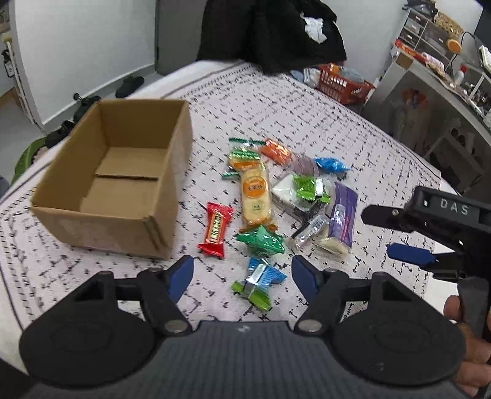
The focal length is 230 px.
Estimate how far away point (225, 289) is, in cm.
24.1
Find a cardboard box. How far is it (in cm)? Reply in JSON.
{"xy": [110, 190], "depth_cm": 29.3}
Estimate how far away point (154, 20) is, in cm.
107.0
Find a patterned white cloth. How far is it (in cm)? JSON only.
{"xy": [237, 101], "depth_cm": 45.6}
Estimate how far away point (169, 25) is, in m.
1.077
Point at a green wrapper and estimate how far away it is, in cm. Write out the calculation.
Position in the image: (263, 243)
Opposite edges: (257, 227), (263, 256)
Size in the image = sqrt((263 - 257)^2 + (256 - 227)^2) = 30 px
True size ≈ 3.3 cm
Distance = focal length * true size / size in the image = 230 * 3.3 / 30 = 25.3 cm
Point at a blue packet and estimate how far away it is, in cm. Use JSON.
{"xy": [330, 165], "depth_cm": 35.2}
